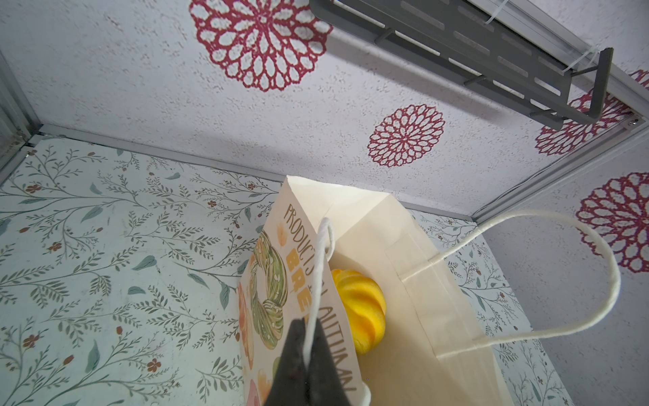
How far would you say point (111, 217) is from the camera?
37.4 cm

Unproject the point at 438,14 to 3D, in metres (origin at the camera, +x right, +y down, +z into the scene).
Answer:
(0.176, -0.231, 0.298)

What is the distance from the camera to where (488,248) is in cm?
70.0

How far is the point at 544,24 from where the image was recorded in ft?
1.109

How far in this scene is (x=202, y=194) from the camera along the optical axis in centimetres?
45.5

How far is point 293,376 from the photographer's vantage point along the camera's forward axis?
0.215ft

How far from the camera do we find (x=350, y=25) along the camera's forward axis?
0.844ft

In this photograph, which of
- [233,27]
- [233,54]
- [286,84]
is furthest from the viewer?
[286,84]

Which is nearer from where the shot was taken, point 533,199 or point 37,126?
point 37,126

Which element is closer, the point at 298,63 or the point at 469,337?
the point at 469,337

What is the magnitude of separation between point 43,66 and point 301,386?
0.578 metres

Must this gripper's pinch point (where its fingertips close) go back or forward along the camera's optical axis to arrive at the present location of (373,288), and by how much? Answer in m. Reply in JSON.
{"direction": "forward", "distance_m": 0.141}

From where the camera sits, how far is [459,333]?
0.190 meters

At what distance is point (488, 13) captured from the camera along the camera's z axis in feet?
1.046

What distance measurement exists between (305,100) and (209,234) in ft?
0.983

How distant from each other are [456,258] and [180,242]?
26.62 inches

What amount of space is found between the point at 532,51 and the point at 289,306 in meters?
0.516

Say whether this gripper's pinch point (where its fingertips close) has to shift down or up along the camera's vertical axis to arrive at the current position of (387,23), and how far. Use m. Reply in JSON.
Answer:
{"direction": "up", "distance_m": 0.238}

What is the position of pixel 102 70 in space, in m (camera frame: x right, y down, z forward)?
(-0.336, -0.204, 0.375)

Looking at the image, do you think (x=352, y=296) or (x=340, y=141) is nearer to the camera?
(x=352, y=296)

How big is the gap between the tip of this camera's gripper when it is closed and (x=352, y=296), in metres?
0.150

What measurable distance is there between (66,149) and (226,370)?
45.4 cm

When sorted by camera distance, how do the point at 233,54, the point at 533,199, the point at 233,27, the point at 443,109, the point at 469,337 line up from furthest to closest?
the point at 533,199 > the point at 443,109 > the point at 233,54 > the point at 233,27 > the point at 469,337

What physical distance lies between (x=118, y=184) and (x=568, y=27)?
0.771 meters

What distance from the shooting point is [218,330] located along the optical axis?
1.114 feet

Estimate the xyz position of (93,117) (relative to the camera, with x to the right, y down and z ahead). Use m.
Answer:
(-0.409, -0.151, 0.436)

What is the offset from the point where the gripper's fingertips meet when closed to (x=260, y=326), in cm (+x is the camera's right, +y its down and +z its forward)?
(-4.7, 7.5, 14.9)
